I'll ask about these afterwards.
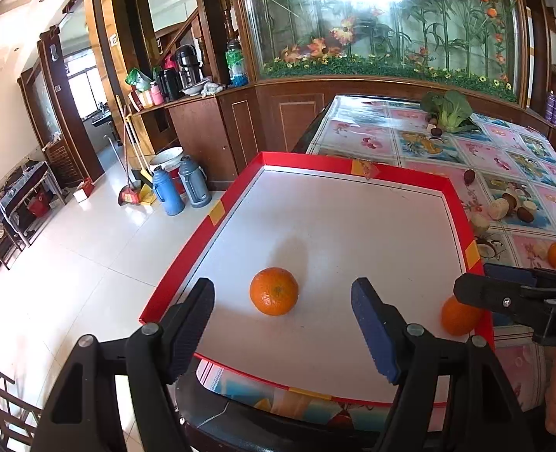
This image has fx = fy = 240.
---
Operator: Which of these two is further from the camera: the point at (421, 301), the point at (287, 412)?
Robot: The point at (421, 301), it's more distant.
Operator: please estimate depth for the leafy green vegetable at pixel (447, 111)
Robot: I'd estimate 0.381 meters.
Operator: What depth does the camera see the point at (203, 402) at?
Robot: It's about 0.131 meters away.
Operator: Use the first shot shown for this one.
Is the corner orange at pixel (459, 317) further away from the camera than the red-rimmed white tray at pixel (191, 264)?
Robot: Nope.
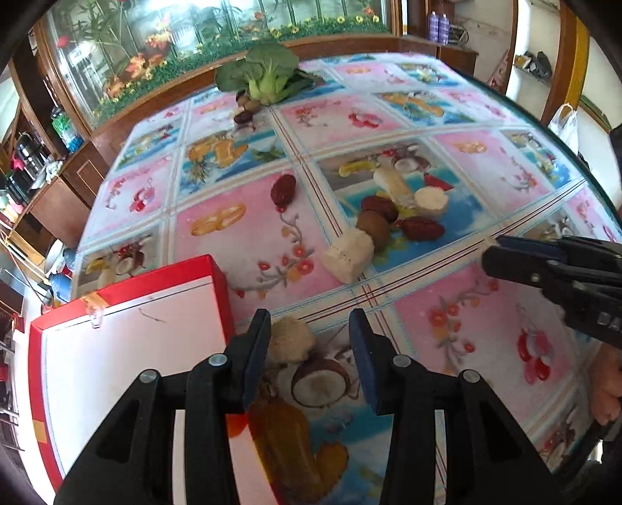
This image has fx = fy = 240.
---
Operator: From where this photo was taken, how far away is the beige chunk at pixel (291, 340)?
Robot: Close to 0.130 meters.
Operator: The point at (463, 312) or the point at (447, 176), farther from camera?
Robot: The point at (447, 176), I'd say.
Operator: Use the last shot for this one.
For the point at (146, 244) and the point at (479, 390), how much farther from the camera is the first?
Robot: It's 0.140 meters deeper.
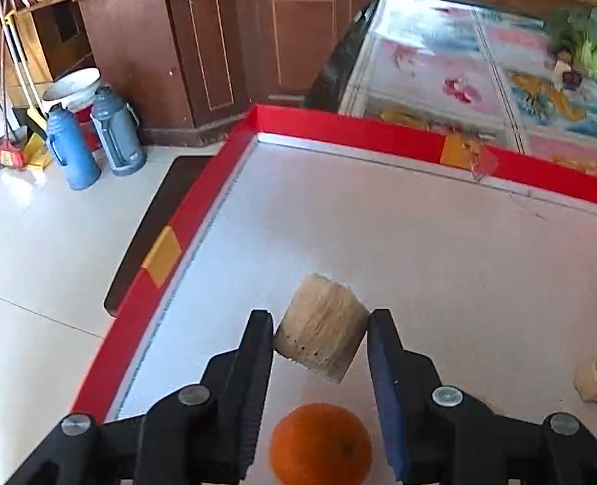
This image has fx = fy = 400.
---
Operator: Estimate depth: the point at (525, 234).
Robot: Depth: 0.207 meters.
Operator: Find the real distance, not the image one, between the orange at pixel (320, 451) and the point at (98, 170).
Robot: About 1.635 meters apart.
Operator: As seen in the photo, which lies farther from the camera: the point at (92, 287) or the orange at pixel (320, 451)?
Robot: The point at (92, 287) is farther.
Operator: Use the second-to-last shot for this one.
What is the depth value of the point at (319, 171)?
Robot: That's 0.207 meters.
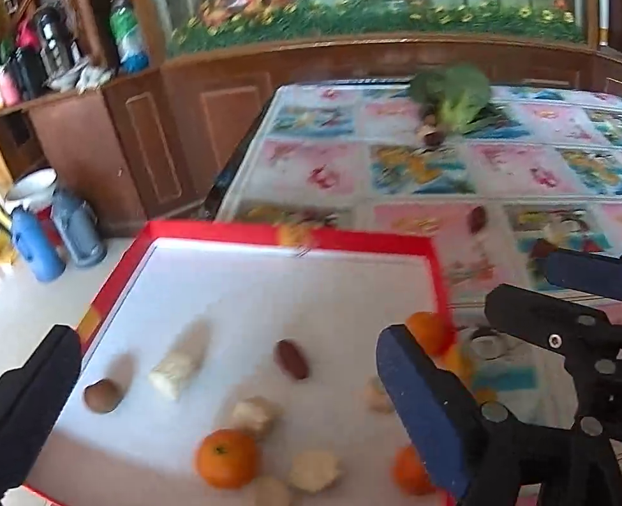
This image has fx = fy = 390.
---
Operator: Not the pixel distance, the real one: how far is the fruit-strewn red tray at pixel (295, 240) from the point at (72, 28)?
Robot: Roughly 1.706 meters.
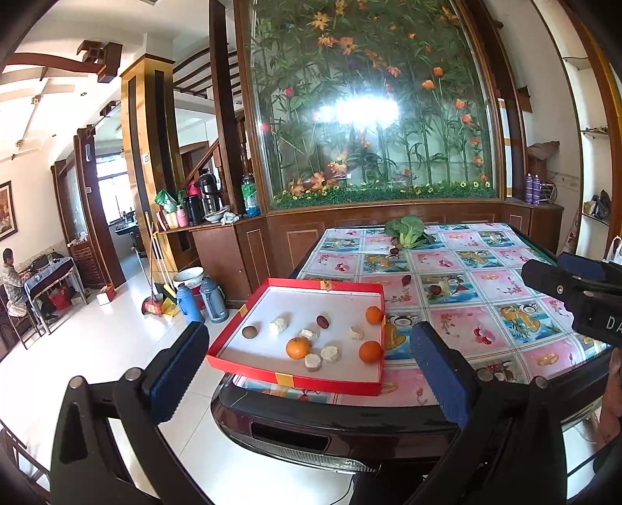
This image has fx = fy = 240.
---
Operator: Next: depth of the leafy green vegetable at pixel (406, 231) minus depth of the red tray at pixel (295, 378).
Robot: By about 0.405 meters.
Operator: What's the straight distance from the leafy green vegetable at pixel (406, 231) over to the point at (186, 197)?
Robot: Roughly 1.578 meters in a straight line.
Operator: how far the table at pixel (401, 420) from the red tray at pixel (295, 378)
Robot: About 0.145 meters, straight-line.
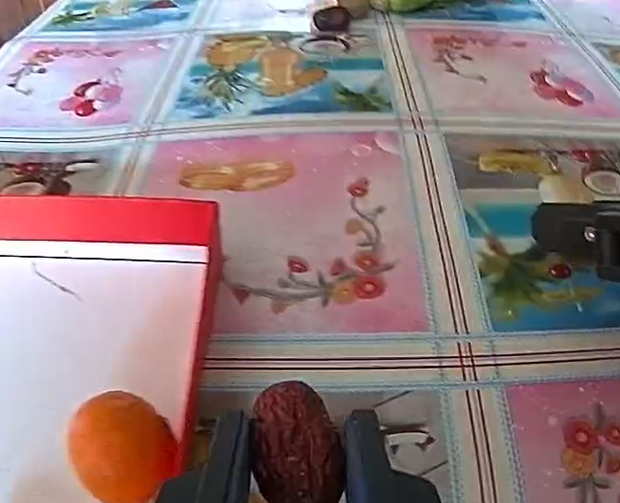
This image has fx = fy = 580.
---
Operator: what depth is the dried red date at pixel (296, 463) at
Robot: I'd estimate 0.108 meters.
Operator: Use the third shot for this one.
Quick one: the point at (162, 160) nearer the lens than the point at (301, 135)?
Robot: Nope.
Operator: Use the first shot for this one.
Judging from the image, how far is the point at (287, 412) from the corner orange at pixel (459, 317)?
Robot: 0.137 meters
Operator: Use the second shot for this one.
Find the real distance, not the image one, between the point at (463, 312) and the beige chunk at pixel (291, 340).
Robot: That's roughly 0.109 meters.
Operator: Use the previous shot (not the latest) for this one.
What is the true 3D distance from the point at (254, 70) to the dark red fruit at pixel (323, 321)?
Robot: My estimate is 1.819 meters.
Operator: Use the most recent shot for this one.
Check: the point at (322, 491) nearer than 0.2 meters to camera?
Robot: Yep.
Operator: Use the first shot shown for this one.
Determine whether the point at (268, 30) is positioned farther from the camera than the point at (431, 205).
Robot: Yep.
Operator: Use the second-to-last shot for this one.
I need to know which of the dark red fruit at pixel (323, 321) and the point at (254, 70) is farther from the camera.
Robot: The point at (254, 70).
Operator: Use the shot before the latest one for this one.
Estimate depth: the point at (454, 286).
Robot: 0.463 meters, roughly.
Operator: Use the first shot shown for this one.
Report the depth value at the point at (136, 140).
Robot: About 1.643 meters.
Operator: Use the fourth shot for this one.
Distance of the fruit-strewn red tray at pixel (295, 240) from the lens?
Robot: I'd estimate 0.334 meters.
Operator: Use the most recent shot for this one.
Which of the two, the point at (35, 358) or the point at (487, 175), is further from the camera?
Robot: The more distant is the point at (487, 175).
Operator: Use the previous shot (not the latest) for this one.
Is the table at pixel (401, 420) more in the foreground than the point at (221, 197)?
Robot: Yep.
